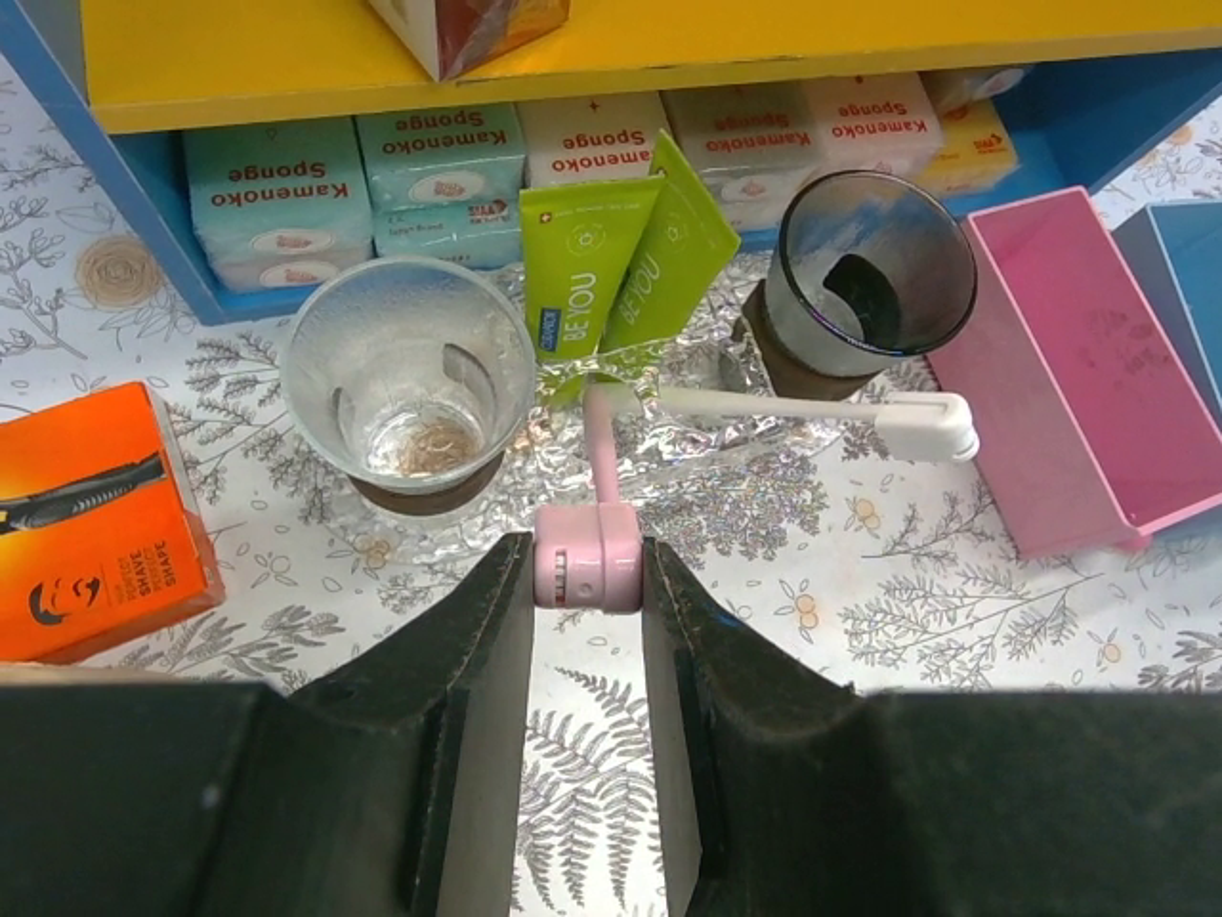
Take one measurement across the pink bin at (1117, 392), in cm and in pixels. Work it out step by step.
True size: about 17.2 cm
Edges: (980, 213), (1145, 542)
Apparent size = sqrt((1145 - 980)^2 + (542 - 213)^2) = 368 px
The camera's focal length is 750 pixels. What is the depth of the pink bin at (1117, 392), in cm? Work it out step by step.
Distance = focal length * true size / apparent size = 750 * 17.2 / 368 = 35.1 cm
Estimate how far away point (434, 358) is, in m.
0.307
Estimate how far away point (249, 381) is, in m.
0.352
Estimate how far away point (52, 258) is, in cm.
35.3
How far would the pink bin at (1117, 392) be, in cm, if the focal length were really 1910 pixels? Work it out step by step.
Distance = focal length * true size / apparent size = 1910 * 17.2 / 368 = 89.3 cm
